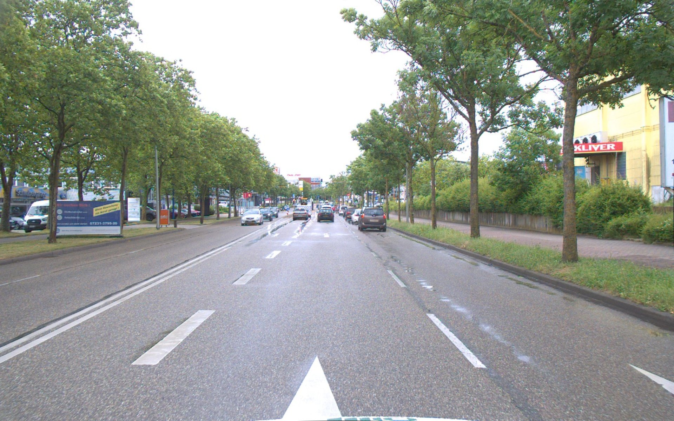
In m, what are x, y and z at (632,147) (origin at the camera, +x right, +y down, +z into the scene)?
(20.75, -4.06, 40.56)

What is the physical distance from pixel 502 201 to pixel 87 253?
24446 millimetres

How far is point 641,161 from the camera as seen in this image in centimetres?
3943

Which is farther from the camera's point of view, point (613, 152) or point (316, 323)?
point (613, 152)

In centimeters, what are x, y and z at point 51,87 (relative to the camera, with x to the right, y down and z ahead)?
(-1185, -464, 2312)

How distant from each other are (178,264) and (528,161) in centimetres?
2320

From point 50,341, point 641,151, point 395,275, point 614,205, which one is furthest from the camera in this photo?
point 641,151

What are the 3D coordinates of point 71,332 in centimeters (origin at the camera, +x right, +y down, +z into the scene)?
(-337, 148, 704)

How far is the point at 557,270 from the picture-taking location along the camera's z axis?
12.8 metres

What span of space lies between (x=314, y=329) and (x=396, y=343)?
116 cm

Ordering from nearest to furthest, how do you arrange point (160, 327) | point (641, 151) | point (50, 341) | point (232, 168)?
point (50, 341)
point (160, 327)
point (641, 151)
point (232, 168)

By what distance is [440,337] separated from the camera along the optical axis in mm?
6907

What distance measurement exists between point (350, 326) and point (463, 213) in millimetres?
42378

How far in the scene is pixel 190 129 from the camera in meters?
40.1

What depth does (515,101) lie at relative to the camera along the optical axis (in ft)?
68.0

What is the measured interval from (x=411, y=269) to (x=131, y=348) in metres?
9.37

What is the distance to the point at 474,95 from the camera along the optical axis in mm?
21963

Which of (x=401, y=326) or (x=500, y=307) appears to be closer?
(x=401, y=326)

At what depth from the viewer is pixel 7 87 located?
15.7 metres

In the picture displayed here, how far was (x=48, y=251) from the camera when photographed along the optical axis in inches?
883

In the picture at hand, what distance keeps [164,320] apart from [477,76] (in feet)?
47.9

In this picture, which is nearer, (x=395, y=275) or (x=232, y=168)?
(x=395, y=275)

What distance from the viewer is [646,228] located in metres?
20.4
